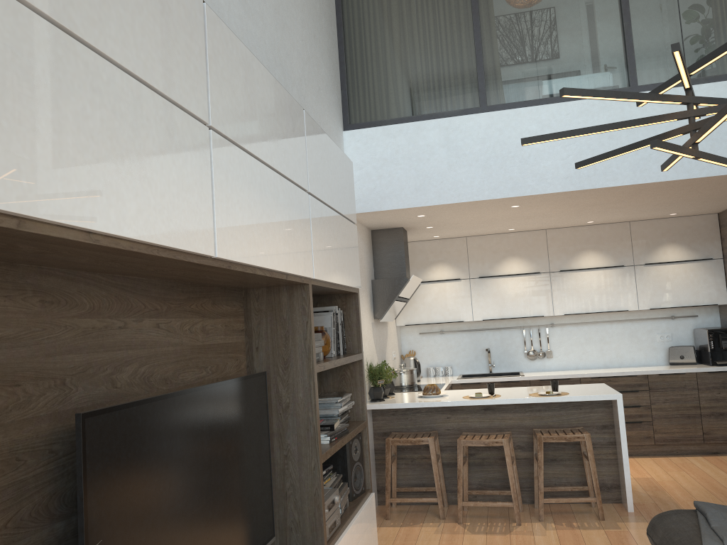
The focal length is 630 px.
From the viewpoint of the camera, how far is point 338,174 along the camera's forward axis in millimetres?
3427

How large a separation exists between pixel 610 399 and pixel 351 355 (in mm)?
2301

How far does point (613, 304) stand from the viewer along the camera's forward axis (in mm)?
6664

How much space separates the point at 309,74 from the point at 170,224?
3.03m

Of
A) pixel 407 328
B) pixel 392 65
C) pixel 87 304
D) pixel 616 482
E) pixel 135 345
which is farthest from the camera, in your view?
pixel 407 328

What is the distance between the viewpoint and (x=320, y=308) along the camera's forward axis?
3.59m

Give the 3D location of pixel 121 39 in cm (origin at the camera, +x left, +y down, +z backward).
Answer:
(55, -53, -142)

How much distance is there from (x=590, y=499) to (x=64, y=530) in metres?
3.84

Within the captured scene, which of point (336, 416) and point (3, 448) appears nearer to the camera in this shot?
point (3, 448)

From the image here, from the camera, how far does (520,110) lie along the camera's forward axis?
4.95 metres

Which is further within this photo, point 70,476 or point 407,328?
point 407,328

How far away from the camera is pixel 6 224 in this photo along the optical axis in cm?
107

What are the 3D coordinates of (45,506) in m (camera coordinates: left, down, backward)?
(0.77, 0.57, -1.53)

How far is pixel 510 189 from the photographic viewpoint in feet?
16.1

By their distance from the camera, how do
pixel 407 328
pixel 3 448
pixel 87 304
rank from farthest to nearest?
pixel 407 328 → pixel 87 304 → pixel 3 448

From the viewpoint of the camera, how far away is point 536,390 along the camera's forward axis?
17.1 feet

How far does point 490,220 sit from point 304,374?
3.68 metres

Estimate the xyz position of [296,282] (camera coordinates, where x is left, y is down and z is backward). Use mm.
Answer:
(284, 44, -2669)

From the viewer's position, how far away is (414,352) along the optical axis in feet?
24.1

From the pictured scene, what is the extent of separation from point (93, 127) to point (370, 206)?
3905 mm

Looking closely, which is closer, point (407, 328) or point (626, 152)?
point (626, 152)

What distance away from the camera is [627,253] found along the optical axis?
667 centimetres

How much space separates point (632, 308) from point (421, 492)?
314 cm
